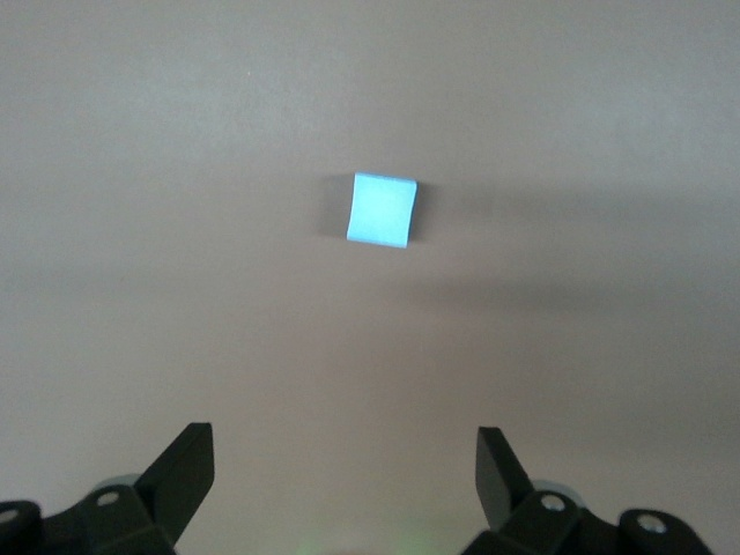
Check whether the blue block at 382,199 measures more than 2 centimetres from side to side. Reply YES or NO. YES.
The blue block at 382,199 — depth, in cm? Close to 41.6 centimetres.
